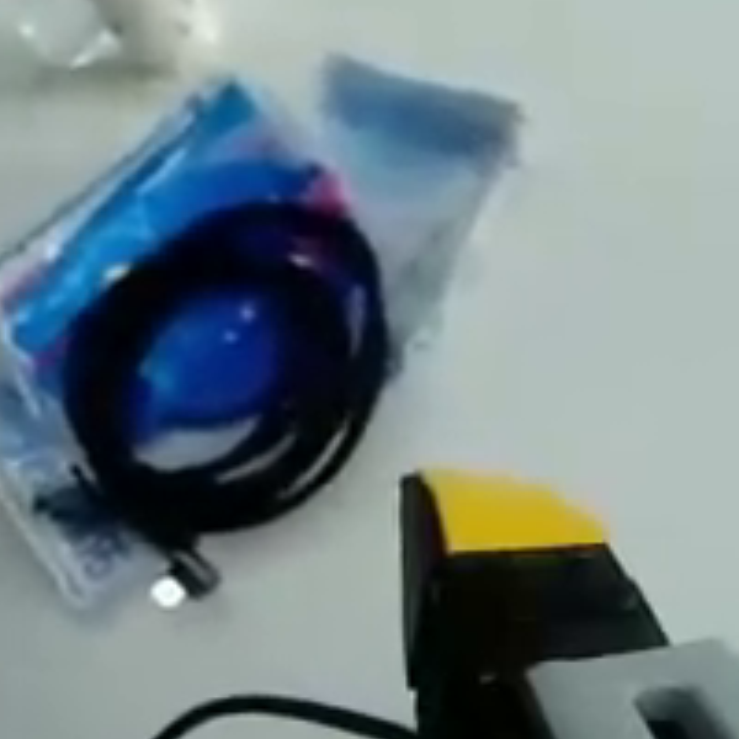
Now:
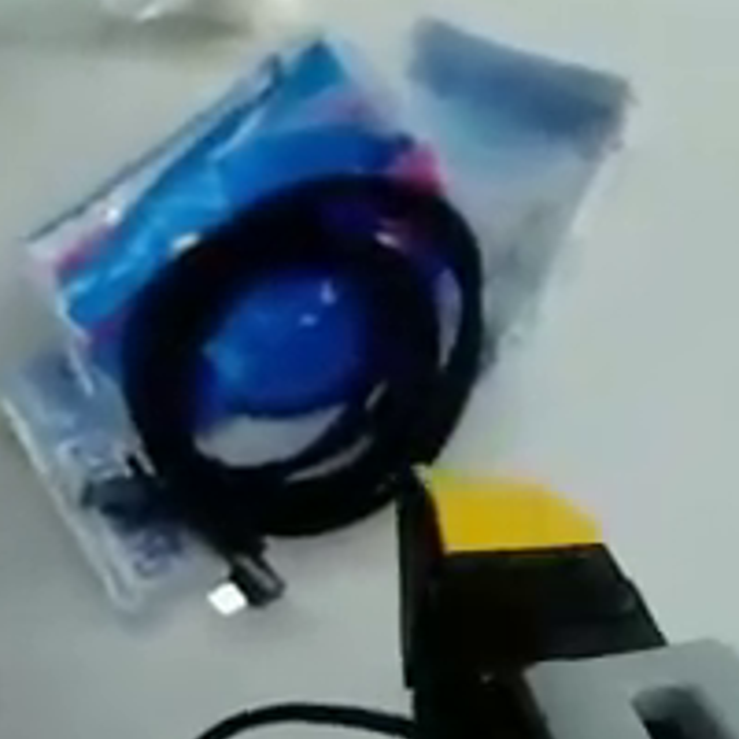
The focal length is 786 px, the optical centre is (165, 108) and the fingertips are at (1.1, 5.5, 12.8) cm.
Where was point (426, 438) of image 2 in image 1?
[340, 439]
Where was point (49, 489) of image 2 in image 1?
[3, 500]
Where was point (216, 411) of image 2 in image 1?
[151, 424]
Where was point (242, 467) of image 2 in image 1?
[175, 472]
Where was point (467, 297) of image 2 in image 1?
[371, 308]
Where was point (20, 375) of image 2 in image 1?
out of view
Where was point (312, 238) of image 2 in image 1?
[231, 261]
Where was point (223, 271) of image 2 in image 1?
[153, 296]
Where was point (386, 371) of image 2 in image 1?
[302, 379]
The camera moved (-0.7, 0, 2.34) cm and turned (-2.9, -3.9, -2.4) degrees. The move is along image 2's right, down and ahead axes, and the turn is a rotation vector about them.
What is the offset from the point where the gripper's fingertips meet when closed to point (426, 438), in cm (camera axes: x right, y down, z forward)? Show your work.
Same point in image 1: (340, 439)
Lens distortion: too large to triangulate
Depth ≈ 17.4 cm
Right of the camera ≈ 6.4 cm
Down from the camera ≈ 8.2 cm
Offset = (right, down, depth) − fingertips = (6.4, 8.2, 17.4) − (1.1, 5.5, 12.8) = (5.3, 2.7, 4.6) cm
Between the fingers? no
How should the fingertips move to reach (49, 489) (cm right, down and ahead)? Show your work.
Same point in image 1: (3, 500)
Lens distortion: too large to triangulate
Depth ≈ 21.1 cm
Right of the camera ≈ -3.4 cm
Down from the camera ≈ 11.3 cm
Offset = (right, down, depth) − fingertips = (-3.4, 11.3, 21.1) − (1.1, 5.5, 12.8) = (-4.5, 5.8, 8.3) cm
Between the fingers? no
